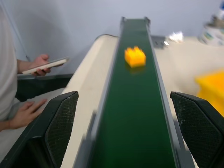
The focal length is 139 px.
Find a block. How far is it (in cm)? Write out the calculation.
Position in the image: (135, 57)
Opposite edges: (124, 58), (145, 55)
Apparent size = √((145 - 124)² + (58 - 55)²) = 21 px
Physical size ≈ 3.9 cm
Distance from the camera = focal length · physical size / apparent size = 139 · 3.9 / 21 = 25.8 cm
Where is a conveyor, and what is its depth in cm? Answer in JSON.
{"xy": [135, 116], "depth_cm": 15.8}
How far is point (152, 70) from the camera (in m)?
0.236
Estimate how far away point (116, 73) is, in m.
0.231
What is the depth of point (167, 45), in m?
0.508
